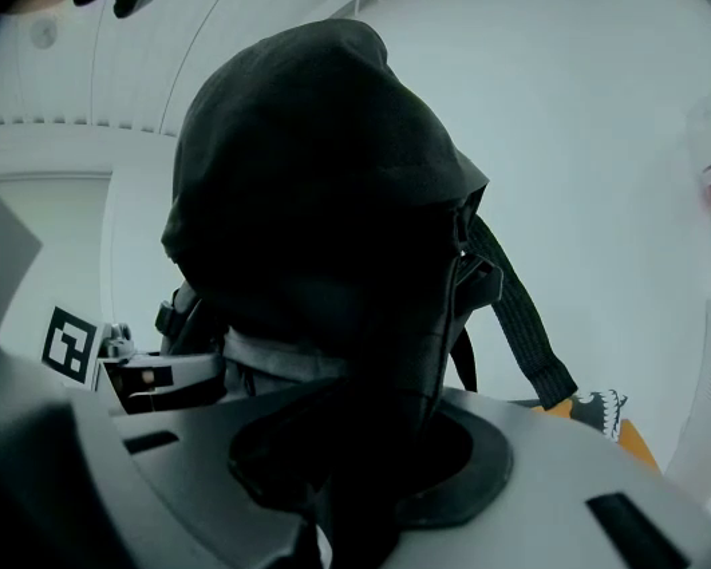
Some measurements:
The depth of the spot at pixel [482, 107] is 45 cm.
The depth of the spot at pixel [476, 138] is 49 cm.
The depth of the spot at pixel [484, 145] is 48 cm.
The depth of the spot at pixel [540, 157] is 39 cm.
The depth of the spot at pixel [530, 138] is 39 cm.
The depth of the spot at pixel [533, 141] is 39 cm.
